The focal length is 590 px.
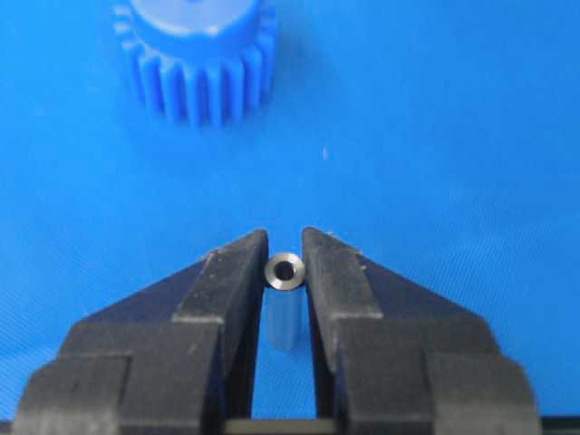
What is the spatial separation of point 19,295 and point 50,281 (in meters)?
0.011

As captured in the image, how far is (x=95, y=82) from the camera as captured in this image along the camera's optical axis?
9.87 inches

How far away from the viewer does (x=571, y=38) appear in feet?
0.940

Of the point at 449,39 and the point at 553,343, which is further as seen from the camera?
the point at 449,39

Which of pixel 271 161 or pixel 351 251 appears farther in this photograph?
pixel 271 161

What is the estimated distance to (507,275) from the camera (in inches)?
8.63

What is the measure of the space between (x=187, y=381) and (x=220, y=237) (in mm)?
149

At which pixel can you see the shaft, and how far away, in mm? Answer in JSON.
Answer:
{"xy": [285, 269], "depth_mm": 153}

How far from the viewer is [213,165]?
0.234m

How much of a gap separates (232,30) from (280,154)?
0.171 feet

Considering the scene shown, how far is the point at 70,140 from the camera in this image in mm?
235

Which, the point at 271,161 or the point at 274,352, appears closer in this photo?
the point at 274,352

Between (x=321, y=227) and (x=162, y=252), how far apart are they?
0.060m

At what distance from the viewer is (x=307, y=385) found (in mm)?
194

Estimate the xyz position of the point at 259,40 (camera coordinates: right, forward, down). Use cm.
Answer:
(-1.0, 22.8, -7.2)

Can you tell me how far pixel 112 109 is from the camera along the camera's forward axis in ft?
0.802

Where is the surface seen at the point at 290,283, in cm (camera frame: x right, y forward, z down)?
(0.1, 14.8, 1.4)

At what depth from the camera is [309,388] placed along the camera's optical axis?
194 millimetres
